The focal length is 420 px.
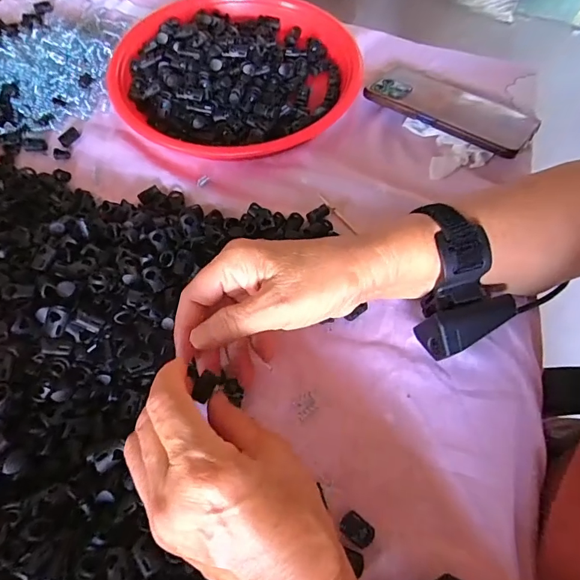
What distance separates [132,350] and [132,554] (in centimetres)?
12.2

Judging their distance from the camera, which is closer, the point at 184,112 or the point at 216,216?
the point at 216,216

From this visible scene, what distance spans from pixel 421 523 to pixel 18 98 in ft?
1.674

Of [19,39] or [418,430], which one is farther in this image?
[19,39]

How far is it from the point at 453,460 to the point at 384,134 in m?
0.303

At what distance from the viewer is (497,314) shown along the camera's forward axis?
1.008 feet

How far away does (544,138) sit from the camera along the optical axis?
146.8cm

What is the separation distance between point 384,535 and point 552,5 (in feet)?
5.320

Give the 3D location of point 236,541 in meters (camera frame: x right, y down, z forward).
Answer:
(-0.024, 0.111, 0.189)

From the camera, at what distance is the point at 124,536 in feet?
0.808

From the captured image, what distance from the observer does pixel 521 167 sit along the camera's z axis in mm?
401

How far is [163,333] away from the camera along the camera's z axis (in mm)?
309

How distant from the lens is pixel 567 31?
1.323m

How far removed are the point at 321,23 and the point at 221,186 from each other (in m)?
0.237

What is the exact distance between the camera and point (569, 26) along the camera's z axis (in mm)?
1312

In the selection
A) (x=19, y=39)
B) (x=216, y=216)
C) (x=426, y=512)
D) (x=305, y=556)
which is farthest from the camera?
(x=19, y=39)

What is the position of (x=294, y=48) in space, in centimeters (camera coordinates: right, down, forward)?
(0.5, -27.0, 46.7)

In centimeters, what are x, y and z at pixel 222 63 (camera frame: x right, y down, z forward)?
(-6.8, -22.7, 41.5)

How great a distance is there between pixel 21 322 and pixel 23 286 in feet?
0.097

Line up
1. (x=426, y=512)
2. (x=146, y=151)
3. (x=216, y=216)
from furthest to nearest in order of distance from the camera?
(x=146, y=151) → (x=216, y=216) → (x=426, y=512)

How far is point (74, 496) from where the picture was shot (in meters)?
0.252

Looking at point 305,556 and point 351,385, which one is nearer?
point 305,556

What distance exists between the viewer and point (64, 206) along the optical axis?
1.182 feet
